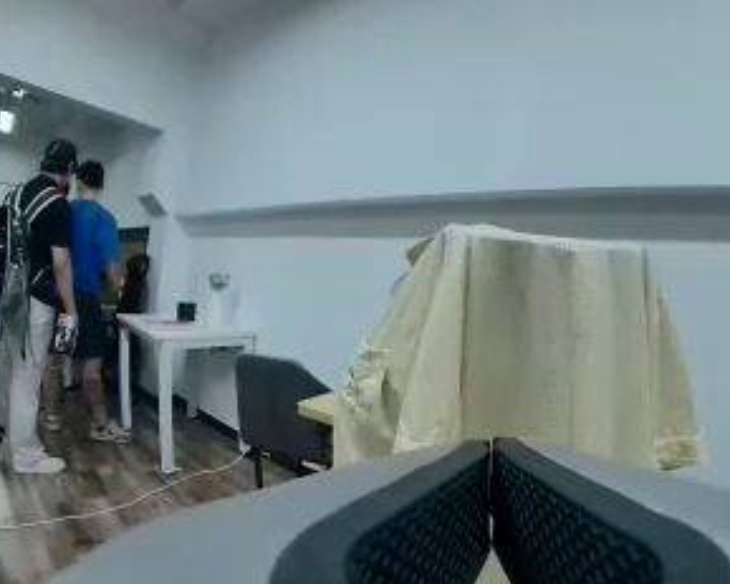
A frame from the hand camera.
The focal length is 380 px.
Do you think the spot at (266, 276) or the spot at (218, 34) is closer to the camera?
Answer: The spot at (266, 276).
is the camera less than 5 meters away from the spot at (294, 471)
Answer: Yes.
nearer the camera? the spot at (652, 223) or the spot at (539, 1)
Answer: The spot at (652, 223).
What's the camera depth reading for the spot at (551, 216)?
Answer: Roughly 1.28 meters.
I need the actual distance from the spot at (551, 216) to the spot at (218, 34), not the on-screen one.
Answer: Roughly 3.35 meters.
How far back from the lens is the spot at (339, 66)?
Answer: Roughly 1.93 meters.
